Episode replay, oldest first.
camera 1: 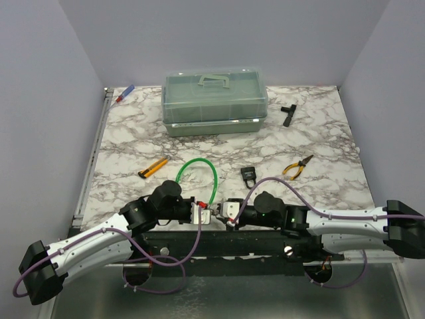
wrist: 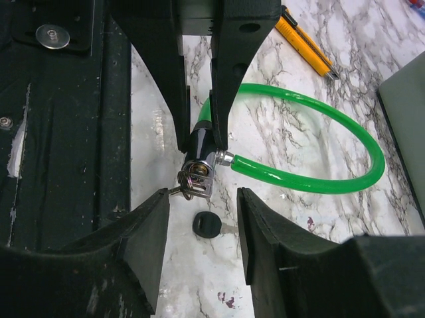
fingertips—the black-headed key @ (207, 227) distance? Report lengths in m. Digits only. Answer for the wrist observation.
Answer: 0.122
